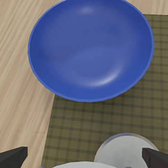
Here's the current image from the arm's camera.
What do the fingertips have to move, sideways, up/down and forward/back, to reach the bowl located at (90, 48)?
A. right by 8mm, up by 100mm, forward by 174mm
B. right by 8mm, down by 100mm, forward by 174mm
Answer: A
